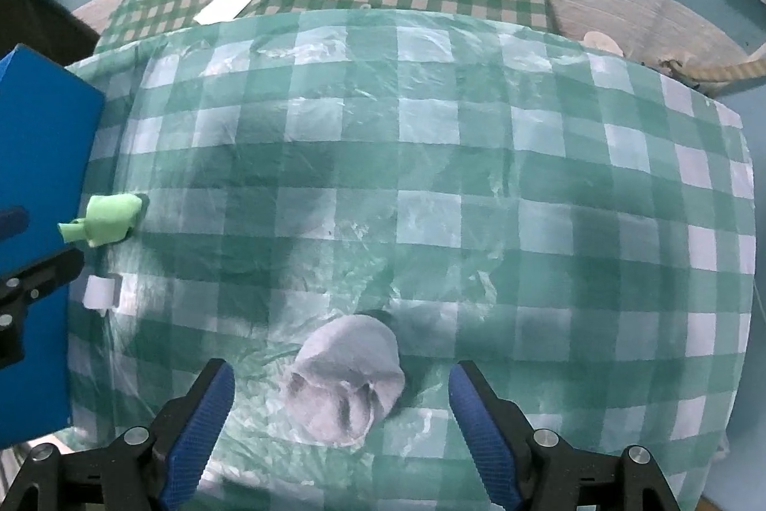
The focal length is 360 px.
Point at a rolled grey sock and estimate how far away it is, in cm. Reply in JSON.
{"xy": [347, 383], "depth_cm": 14.4}
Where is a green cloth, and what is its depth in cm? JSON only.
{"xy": [105, 218], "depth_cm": 20.2}
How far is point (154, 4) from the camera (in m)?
0.656
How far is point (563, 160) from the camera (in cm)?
17.2
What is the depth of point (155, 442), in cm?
7.1
